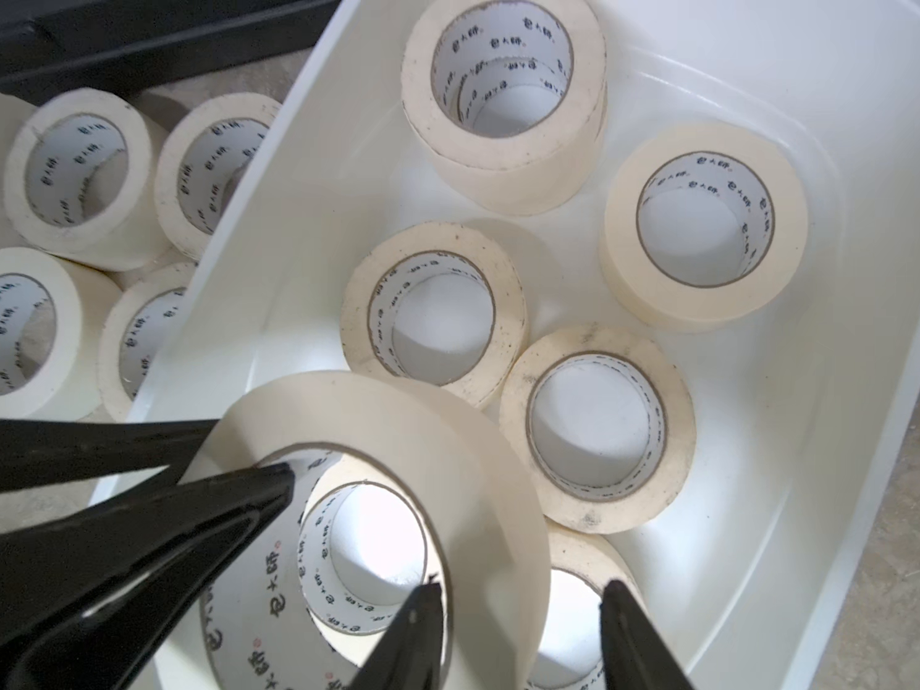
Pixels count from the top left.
fingertips to the removed art tape roll at [710, 158] under 150 mm? Yes or no? -> No.
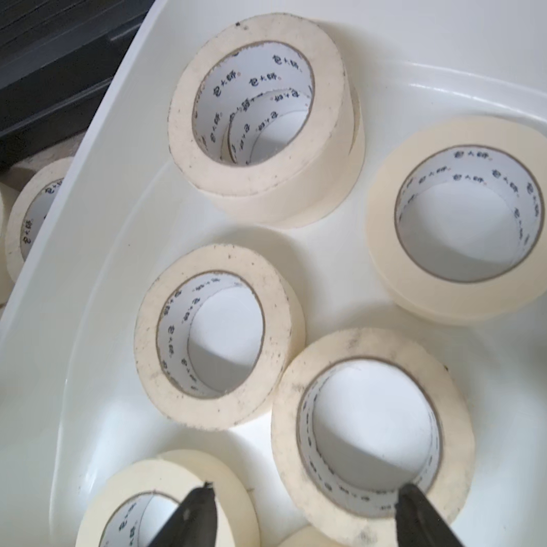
fingertips to the removed art tape roll at [476, 151] under 400 mm? Yes or no? -> Yes.
